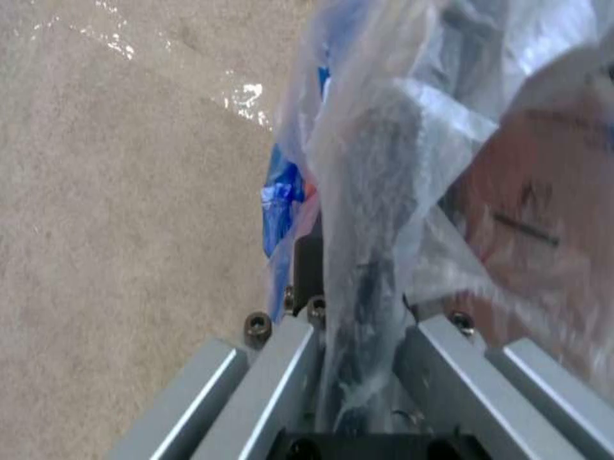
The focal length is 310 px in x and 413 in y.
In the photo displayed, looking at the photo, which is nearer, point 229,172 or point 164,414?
point 164,414

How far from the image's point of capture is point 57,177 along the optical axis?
440mm

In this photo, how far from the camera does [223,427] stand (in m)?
0.064

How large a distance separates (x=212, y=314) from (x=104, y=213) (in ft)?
0.615

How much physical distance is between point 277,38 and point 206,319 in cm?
33.0

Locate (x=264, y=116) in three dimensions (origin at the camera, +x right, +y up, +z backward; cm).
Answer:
(-6.2, 12.8, -47.0)

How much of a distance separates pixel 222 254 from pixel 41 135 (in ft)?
0.929

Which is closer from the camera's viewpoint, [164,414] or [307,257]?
[164,414]

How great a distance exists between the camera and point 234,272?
0.464 m

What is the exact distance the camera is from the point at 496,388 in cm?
6.9

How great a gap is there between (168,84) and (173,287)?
22.5 cm

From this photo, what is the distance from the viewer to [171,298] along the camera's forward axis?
17.75 inches

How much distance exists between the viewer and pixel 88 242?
441mm

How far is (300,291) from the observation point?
0.114 metres

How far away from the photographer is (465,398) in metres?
0.072

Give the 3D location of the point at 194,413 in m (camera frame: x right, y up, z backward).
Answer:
(-0.024, -0.030, -0.068)

